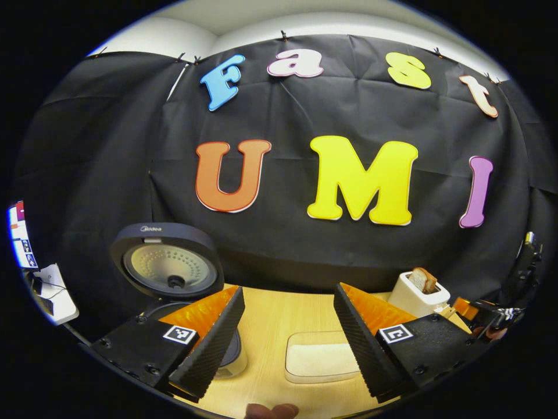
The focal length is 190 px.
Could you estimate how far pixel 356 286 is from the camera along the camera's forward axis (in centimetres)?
56.8

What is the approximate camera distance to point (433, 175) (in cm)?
40.2

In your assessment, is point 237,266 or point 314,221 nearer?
point 314,221

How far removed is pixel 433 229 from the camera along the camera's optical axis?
1.417 feet

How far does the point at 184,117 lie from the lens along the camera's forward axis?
0.66 metres

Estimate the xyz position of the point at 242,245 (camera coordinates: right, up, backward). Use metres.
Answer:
(-0.130, -0.143, -0.622)

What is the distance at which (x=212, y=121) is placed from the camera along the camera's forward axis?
25.09 inches

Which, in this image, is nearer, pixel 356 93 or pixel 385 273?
pixel 356 93

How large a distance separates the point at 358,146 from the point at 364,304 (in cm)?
48.5

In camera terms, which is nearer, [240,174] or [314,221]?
[314,221]

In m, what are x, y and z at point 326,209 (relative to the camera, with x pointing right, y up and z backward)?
(0.140, -0.001, -0.529)

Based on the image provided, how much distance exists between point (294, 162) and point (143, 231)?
0.46 meters

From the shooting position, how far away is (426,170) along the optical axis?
40.3 centimetres

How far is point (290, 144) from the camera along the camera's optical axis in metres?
0.55

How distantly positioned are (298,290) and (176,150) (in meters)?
0.82

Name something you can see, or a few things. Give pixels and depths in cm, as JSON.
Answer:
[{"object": "black rice cooker", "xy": [169, 262], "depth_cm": 27.8}, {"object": "wooden table", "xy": [271, 314], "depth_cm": 48.9}, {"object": "toaster", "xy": [416, 291], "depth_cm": 35.0}]

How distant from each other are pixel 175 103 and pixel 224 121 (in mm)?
360

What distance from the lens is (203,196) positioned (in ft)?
2.14
